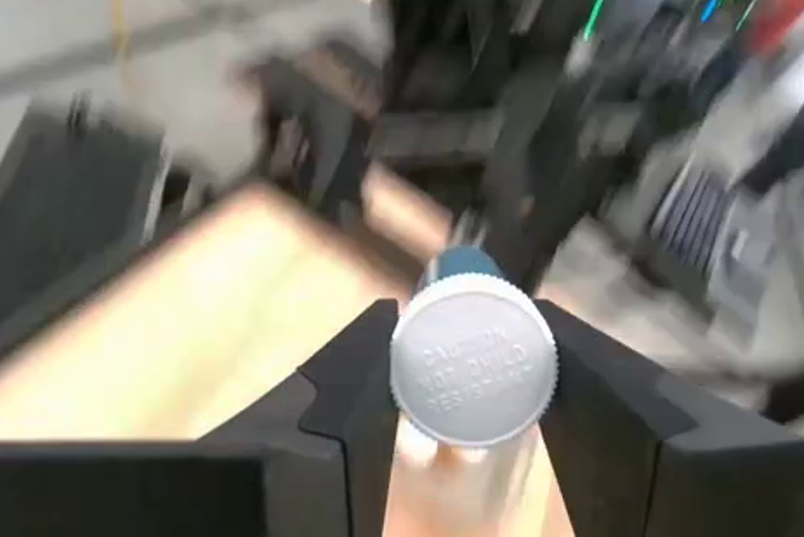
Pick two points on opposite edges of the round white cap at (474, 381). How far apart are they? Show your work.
Physical size ≈ 2.7 cm
Edges: (474, 273), (474, 447)
Size in pixels = 447 - 273 = 174 px
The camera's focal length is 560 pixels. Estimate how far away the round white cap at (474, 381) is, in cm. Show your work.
Depth = focal length · physical size / size in pixels = 560 · 2.7 / 174 = 8.7 cm
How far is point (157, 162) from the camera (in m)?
1.105
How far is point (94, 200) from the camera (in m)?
0.978
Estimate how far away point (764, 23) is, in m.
4.201
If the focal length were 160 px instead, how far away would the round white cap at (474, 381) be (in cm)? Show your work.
Depth = focal length · physical size / size in pixels = 160 · 2.7 / 174 = 2.5 cm
